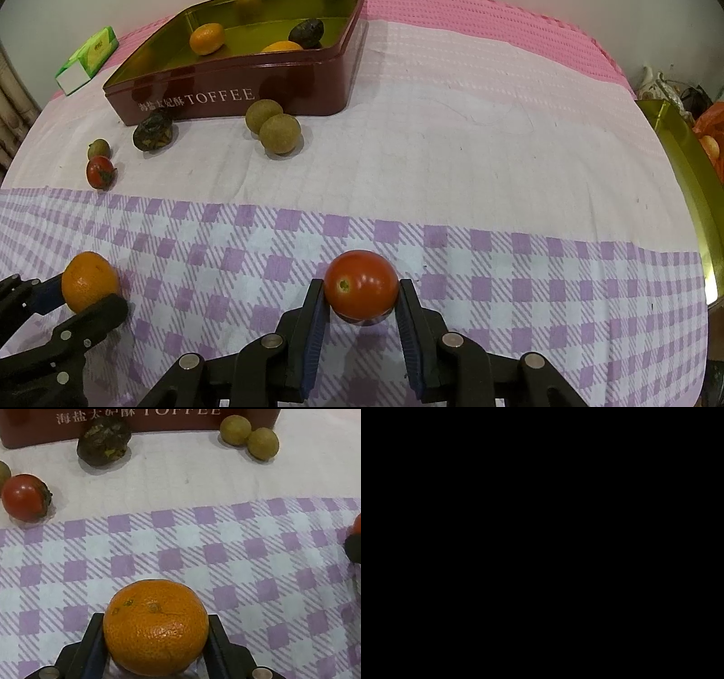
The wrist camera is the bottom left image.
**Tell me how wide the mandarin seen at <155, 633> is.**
4 cm

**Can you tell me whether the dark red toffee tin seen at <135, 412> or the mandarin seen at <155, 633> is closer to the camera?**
The mandarin

